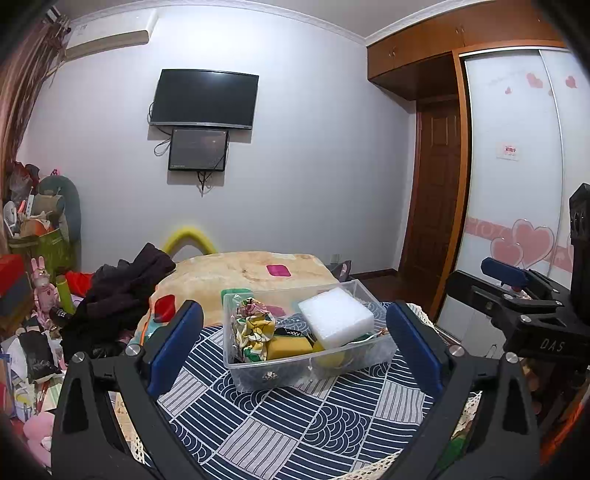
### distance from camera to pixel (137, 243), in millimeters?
approximately 1354 millimeters

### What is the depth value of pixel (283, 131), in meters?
approximately 1.580 meters

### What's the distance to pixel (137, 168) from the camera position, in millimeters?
approximately 1231 millimeters

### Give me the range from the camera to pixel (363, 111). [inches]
approximately 70.7 inches

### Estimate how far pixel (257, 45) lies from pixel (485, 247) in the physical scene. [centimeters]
approximately 212.4 centimeters

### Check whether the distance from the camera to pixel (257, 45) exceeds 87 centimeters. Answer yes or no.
yes

